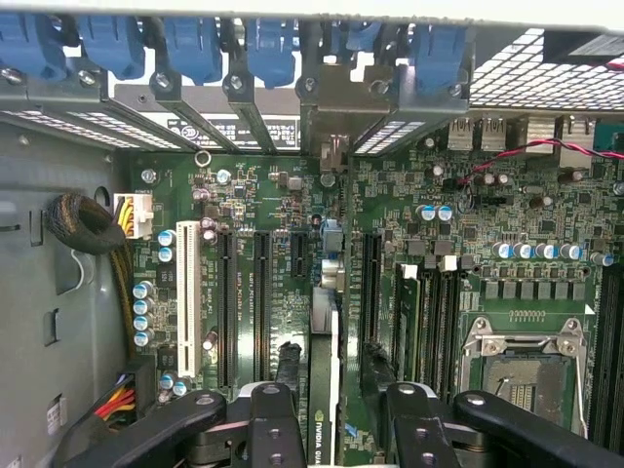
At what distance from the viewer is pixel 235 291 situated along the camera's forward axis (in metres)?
0.220

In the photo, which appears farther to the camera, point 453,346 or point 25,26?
point 453,346

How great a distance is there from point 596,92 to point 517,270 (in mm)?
105

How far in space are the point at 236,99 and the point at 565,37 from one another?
3.16 inches

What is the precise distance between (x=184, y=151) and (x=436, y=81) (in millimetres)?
151

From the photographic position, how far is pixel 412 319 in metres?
0.202

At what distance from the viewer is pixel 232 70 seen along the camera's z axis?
0.104 m

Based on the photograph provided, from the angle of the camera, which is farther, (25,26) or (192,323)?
(192,323)

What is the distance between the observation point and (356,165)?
0.710 feet

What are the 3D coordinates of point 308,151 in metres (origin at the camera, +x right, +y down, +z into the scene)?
(-0.001, -0.046, 0.205)

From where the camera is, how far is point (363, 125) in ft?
0.422

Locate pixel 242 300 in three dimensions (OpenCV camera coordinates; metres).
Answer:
(-0.040, 0.036, 0.221)

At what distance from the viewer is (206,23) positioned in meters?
0.091

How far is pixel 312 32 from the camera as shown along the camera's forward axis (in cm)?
10.0

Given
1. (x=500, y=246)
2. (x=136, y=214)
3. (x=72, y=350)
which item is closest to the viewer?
(x=72, y=350)

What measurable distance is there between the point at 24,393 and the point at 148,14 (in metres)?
0.151

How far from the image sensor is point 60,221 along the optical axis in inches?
5.98

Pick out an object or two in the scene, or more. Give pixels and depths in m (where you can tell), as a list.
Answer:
- green motherboard [487,292]: 0.222 m
- gpu [326,390]
- empty CPU socket [523,376]: 0.228 m
